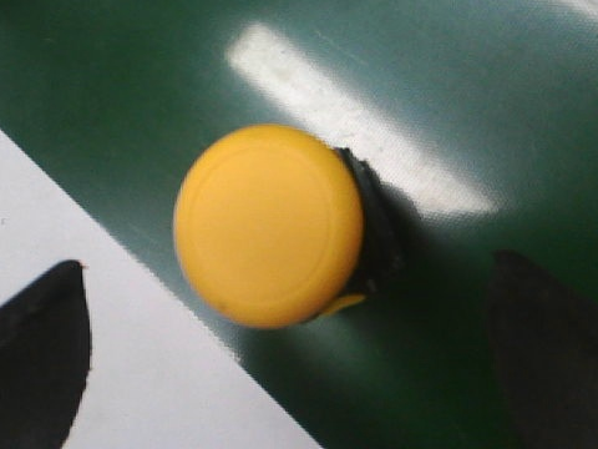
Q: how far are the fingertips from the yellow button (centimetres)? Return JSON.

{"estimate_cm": 1.7}

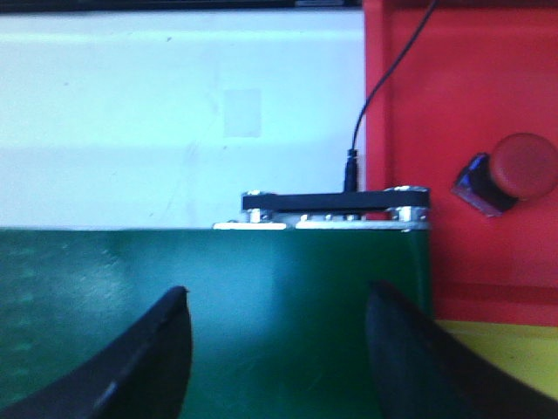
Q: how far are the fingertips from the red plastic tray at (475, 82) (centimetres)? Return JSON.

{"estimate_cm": 28.4}

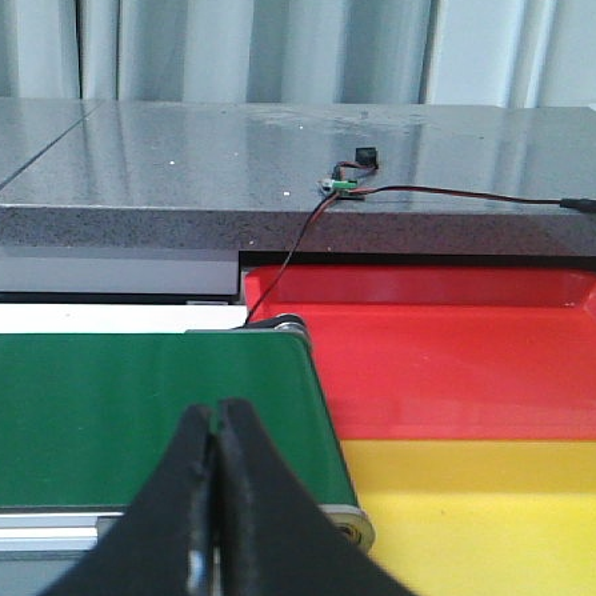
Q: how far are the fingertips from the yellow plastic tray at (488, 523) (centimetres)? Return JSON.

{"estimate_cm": 29.8}

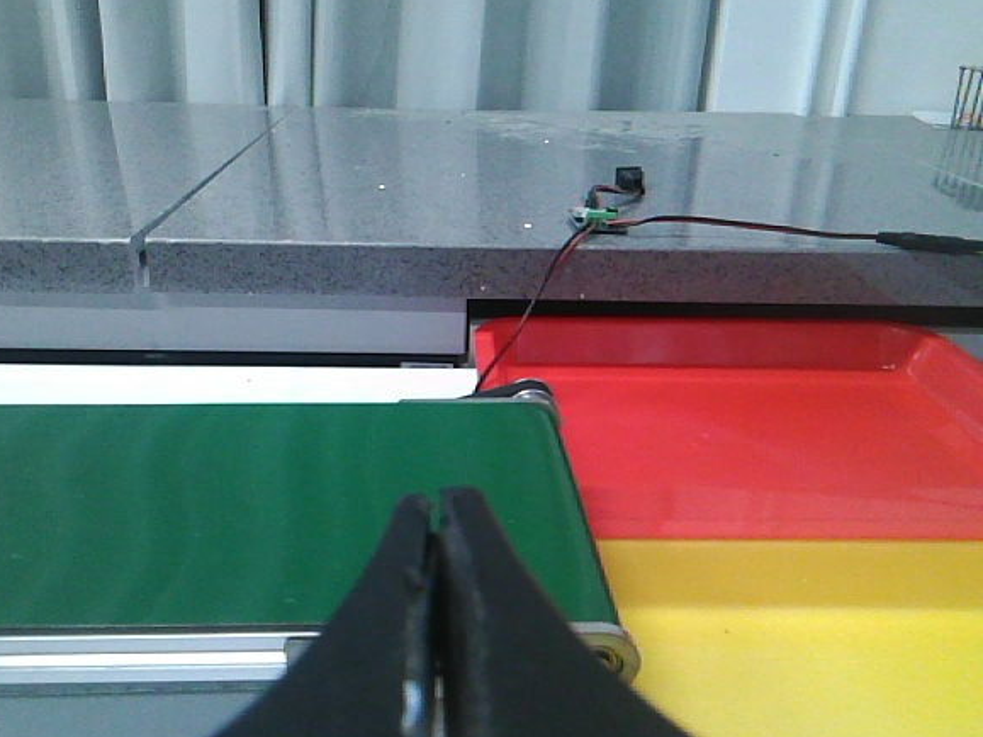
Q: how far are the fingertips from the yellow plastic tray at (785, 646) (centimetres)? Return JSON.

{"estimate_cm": 29.8}

